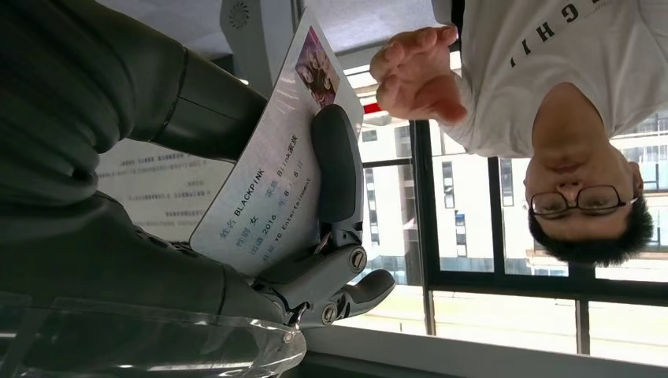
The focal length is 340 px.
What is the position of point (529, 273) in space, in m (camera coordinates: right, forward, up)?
(1.862, 3.187, -0.764)

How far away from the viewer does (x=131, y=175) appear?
370.0 centimetres

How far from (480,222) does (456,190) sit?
380 mm

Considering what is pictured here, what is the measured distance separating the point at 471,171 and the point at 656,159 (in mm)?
1414

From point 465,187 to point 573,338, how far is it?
1724 mm

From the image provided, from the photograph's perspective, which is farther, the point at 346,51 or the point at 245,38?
the point at 346,51

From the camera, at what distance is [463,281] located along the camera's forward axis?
3.425 meters

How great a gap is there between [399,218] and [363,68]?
158.2cm

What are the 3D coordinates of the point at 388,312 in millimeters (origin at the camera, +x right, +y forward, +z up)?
(631, 3848, -1356)

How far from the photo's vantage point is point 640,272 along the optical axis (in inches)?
113.60

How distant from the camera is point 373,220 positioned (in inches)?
148.47

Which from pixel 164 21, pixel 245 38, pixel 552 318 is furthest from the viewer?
pixel 552 318

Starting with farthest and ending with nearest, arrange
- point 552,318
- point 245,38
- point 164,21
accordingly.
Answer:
point 552,318
point 164,21
point 245,38

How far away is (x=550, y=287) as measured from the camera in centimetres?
312.1

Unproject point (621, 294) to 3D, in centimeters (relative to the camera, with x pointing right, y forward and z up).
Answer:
(251.7, 292.4, -88.8)

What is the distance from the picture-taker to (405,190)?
11.731 feet

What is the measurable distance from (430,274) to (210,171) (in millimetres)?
2452

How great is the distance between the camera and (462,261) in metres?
3.416

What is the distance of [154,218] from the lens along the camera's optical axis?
3.600 metres

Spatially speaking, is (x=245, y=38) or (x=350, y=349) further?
(x=350, y=349)

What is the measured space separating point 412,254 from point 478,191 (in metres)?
0.940

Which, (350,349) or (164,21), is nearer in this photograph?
(164,21)

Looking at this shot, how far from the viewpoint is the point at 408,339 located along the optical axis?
3.484 metres
